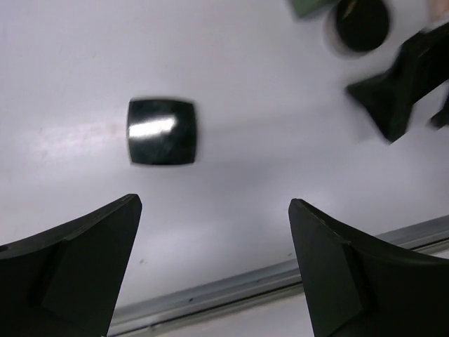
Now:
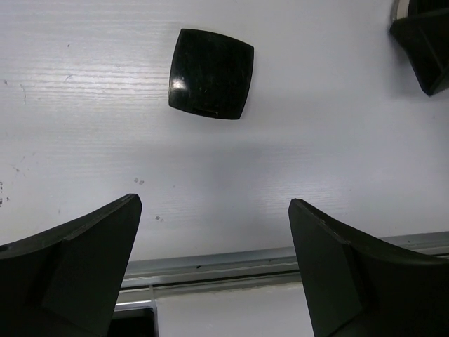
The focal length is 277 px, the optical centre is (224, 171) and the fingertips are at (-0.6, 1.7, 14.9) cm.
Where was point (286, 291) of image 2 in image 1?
[273, 309]
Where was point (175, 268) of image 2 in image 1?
[168, 305]
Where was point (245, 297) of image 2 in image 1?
[235, 322]
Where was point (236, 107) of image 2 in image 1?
[188, 153]
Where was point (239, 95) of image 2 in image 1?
[189, 142]
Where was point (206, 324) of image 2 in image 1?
out of view
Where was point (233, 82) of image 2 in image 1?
[181, 134]
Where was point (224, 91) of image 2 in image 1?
[176, 142]
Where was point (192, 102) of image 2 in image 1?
[151, 157]
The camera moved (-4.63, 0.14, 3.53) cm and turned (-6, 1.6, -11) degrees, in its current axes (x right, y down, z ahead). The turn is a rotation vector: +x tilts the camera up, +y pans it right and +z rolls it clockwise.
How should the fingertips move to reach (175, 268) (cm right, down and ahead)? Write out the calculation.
Same point in image 1: (168, 305)
Lens distortion: small
With the camera's turn undone = (168, 305) rotated by (6, -1.6, 11) degrees = (141, 259)
Parallax in x = 141 - 175 = -34 px
Pixels from centre = 141 - 224 = -83 px
Depth = (focal length × move right - pixels from centre × move ahead) / parallax = (277 × (-4.63) - (-83) × 3.53) / (-34) = (-1282.51 - (-292.99)) / (-34) = -989.52 / (-34) = 29.1 cm
Right of the camera ≈ -5.2 cm
Down from the camera ≈ 10.3 cm
Offset = (right, down, depth) - fingertips = (-5.2, 10.3, 29.1) - (-0.6, 1.7, 14.9) = (-4.6, 8.6, 14.2) cm
Between the fingers? no
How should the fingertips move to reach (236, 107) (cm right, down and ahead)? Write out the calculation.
Same point in image 1: (188, 153)
Lens distortion: small
With the camera's turn undone = (188, 153) rotated by (6, -1.6, 11) degrees = (187, 116)
Parallax in x = 187 - 236 = -49 px
Pixels from centre = 187 - 224 = -37 px
Depth = (focal length × move right - pixels from centre × move ahead) / parallax = (277 × (-4.63) - (-37) × 3.53) / (-49) = (-1282.51 - (-130.61)) / (-49) = -1151.9 / (-49) = 23.5 cm
Right of the camera = (x - centre x) × depth / focal length = (236 - 224) × 23.5 / 277 = 1.0 cm
Down from the camera = (y - centre y) × depth / focal length = (107 - 171) × 23.5 / 277 = -5.4 cm
Offset = (right, down, depth) - fingertips = (1.0, -5.4, 23.5) - (-0.6, 1.7, 14.9) = (1.6, -7.1, 8.6) cm
Between the fingers? no
